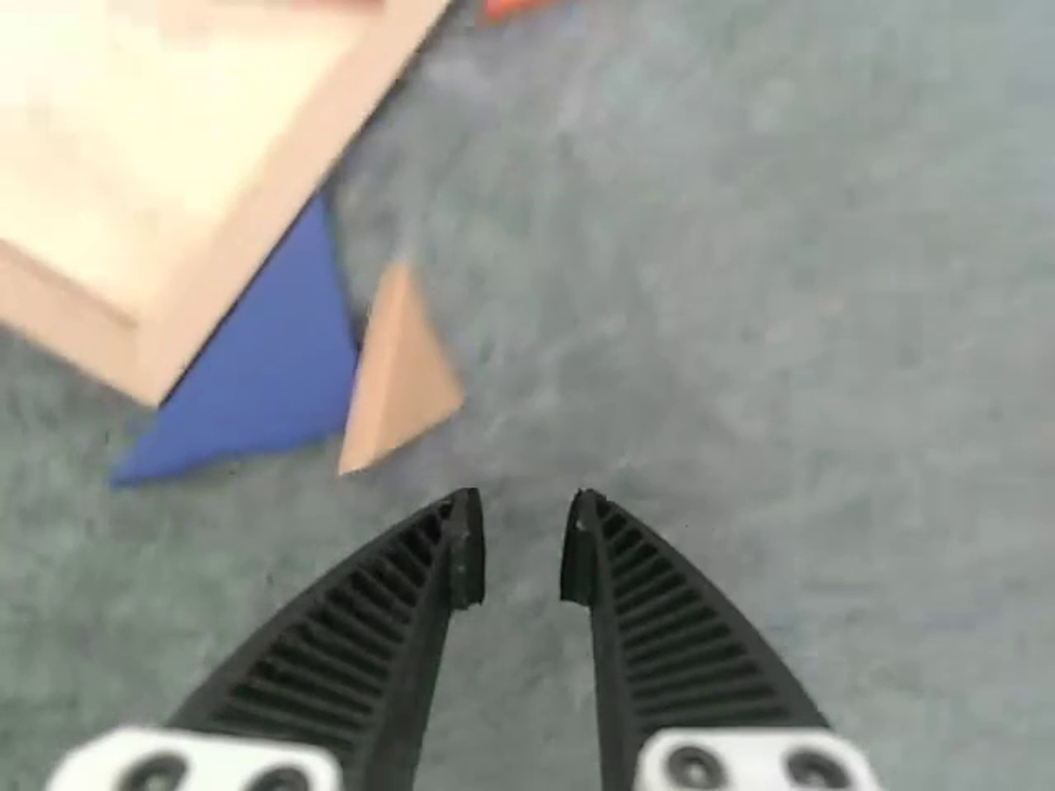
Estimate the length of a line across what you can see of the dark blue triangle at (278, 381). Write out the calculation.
Physical size ≈ 3.1 cm
Edge pixels: (213, 334), (341, 427)
Apparent size = √((341 − 213)² + (427 − 334)²) = 158 px
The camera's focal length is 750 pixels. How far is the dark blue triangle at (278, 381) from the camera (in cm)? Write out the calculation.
Distance from the camera = focal length × physical size / apparent size = 750 × 3.1 / 158 = 14.7 cm
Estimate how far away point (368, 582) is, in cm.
10.5
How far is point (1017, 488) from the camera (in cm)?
26.4
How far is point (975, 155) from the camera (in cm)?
26.4
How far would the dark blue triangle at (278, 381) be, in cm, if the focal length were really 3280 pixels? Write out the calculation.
Distance from the camera = focal length × physical size / apparent size = 3280 × 3.1 / 158 = 64.4 cm
